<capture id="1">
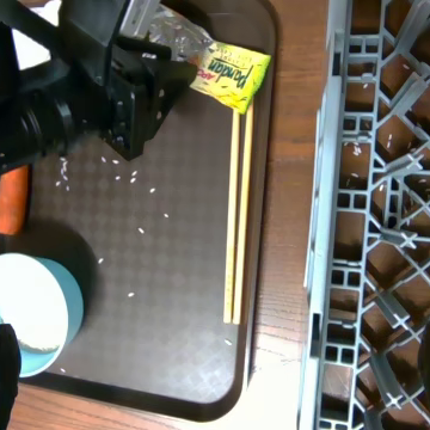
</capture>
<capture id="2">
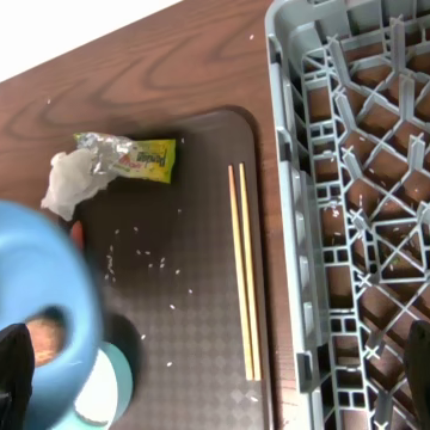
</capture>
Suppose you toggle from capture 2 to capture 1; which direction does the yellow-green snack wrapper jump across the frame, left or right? Right
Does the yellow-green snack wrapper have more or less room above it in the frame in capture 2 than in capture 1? More
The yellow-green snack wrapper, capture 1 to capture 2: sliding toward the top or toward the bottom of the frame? Toward the bottom
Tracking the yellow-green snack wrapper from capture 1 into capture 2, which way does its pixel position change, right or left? Left
